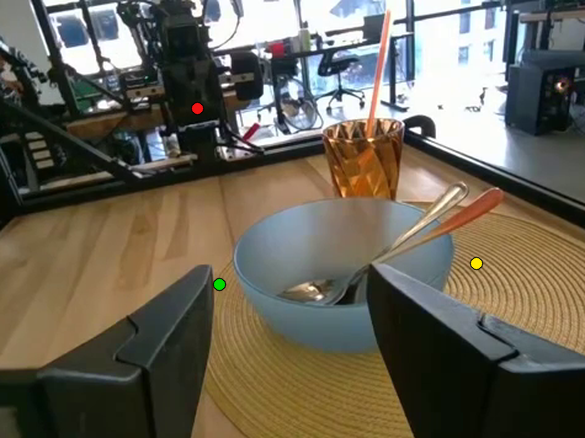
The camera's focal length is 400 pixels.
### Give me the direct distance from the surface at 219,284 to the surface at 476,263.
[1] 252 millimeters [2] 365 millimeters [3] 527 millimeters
[1] 252 millimeters

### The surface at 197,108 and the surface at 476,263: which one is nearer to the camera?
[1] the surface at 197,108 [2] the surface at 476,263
[2] the surface at 476,263

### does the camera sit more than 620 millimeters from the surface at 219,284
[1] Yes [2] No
[2] No

